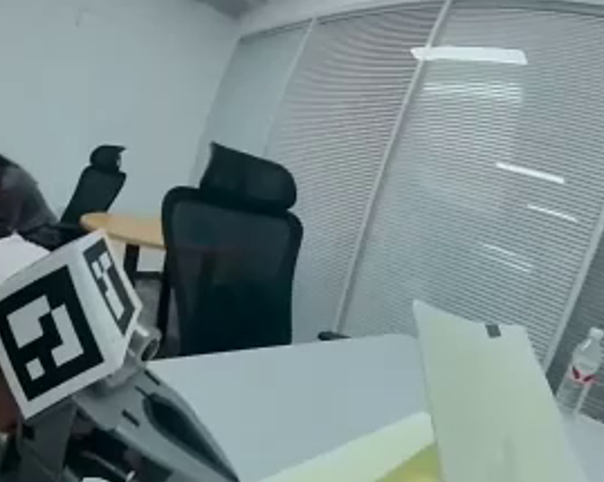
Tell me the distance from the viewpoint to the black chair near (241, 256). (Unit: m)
Depth: 1.14 metres.
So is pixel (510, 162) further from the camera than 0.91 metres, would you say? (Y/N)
Y
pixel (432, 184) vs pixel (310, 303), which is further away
The more distant is pixel (310, 303).
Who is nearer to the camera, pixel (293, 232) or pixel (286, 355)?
Pixel (286, 355) is the nearer one.
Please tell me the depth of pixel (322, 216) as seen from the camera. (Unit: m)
Around 2.05 metres.
